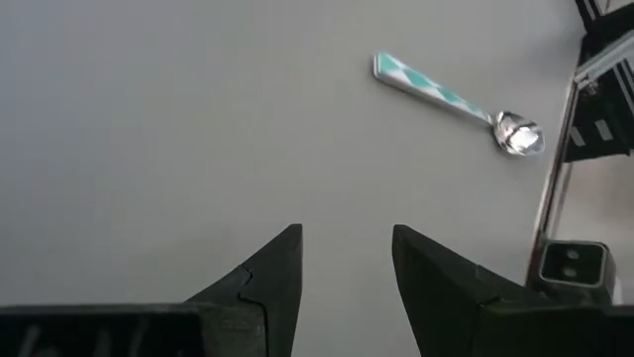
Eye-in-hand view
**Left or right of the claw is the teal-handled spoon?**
Right.

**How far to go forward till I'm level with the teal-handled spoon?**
Around 7.2 inches.

